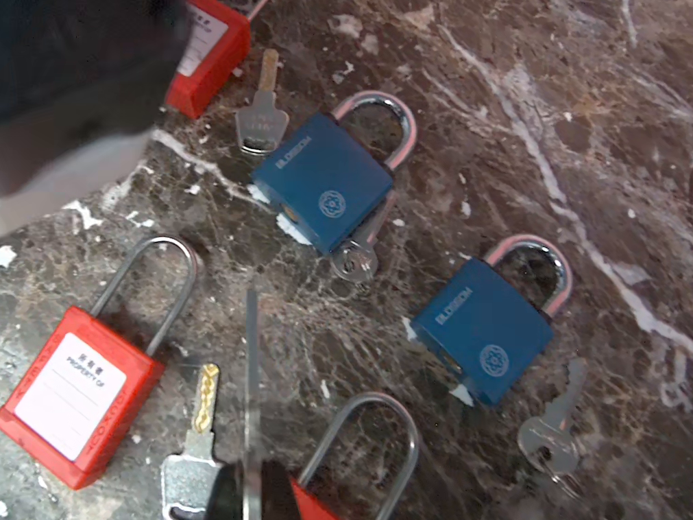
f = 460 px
The distance between the camera and pixel [493, 102] comes out to 22.6 centimetres.
The camera is separated from pixel [128, 450] by 16.6 centimetres.
distance from pixel [688, 83] to pixel [126, 238] is roughly 26.1 centimetres
For pixel [688, 83] versus pixel [10, 289], the deeper object is pixel [688, 83].
From where the picture was taken, pixel [384, 430] is about 18.4 centimetres away.
The z-distance from the camera to pixel [126, 238] is 18.4 centimetres.
